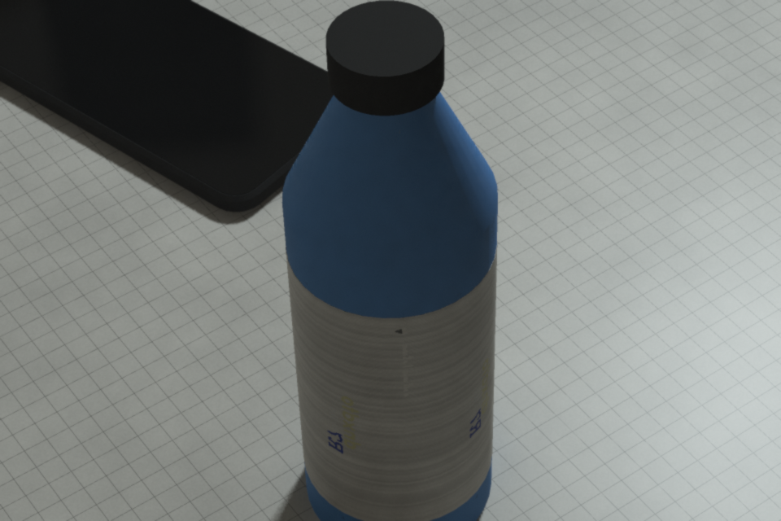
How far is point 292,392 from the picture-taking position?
2.151 ft

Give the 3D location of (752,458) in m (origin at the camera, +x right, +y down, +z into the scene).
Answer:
(0.115, 0.063, 0.632)

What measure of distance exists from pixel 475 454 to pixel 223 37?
0.247 metres

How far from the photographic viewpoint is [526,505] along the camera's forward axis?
2.039 feet

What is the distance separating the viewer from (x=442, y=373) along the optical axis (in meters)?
0.553

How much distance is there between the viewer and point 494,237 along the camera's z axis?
540mm

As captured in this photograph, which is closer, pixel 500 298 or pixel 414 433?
pixel 414 433

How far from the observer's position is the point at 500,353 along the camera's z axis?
665 mm

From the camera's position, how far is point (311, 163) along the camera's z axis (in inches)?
20.58

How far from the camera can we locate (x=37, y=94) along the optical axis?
2.470 ft

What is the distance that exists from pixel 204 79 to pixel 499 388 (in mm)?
183

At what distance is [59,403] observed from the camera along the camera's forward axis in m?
0.655

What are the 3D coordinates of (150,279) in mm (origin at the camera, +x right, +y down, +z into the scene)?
(-84, 7, 693)

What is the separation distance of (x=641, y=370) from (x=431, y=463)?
0.356ft

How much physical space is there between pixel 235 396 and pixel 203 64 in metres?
0.160

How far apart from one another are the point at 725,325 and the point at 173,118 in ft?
0.716

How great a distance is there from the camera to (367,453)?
576 mm

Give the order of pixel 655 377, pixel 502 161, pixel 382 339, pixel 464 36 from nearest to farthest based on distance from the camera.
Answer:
1. pixel 382 339
2. pixel 655 377
3. pixel 502 161
4. pixel 464 36

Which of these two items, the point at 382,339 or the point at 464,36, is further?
the point at 464,36

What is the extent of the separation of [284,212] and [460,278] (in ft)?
0.166

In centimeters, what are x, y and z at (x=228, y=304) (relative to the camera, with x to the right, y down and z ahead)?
(-5.6, 1.5, 68.4)

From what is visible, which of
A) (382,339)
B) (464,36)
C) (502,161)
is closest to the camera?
(382,339)

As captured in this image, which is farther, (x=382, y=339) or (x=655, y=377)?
(x=655, y=377)
